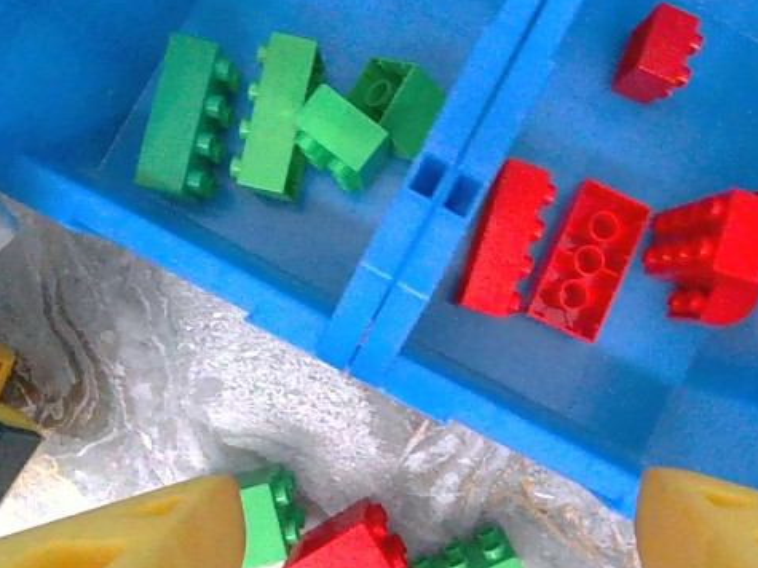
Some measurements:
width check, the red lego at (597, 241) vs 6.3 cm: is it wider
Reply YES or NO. NO
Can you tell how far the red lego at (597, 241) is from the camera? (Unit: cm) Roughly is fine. 27
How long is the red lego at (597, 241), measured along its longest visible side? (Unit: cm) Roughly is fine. 6
